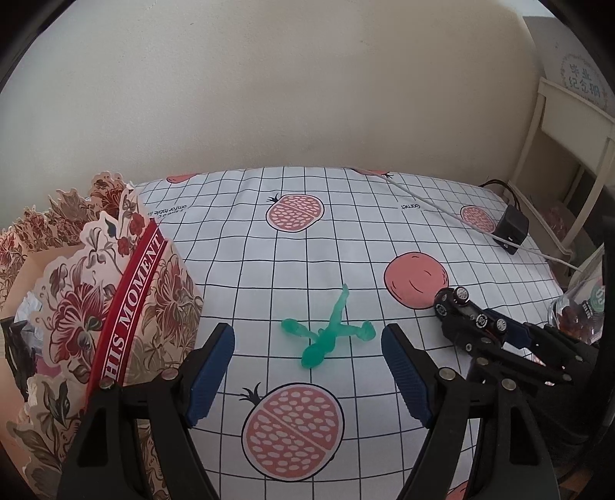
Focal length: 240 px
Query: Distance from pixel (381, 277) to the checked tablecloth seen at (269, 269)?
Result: about 9.8cm
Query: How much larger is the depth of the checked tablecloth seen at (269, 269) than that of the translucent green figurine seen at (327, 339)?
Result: about 5.3cm
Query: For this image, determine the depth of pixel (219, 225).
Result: about 24.1cm
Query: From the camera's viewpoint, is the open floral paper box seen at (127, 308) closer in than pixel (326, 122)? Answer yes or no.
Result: yes
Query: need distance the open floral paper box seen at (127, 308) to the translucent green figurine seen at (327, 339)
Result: about 12.0cm
